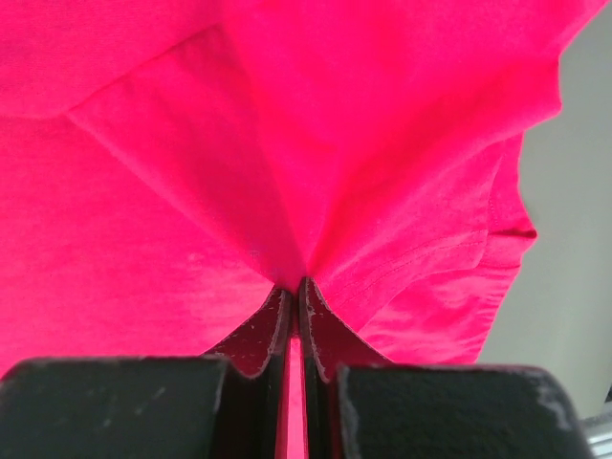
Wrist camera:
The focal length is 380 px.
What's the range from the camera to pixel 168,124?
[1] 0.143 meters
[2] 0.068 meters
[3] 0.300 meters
[1] 0.143 meters
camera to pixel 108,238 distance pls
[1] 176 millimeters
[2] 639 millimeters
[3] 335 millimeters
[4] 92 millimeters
[1] 176 millimeters
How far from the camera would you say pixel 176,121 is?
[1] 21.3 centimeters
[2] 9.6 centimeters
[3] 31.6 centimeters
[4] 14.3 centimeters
[4] 14.3 centimeters
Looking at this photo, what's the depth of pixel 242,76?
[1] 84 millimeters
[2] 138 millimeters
[2] 138 millimeters
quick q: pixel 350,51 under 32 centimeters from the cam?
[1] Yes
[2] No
[1] Yes
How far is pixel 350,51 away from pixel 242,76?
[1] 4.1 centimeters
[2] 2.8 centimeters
[1] 4.1 centimeters
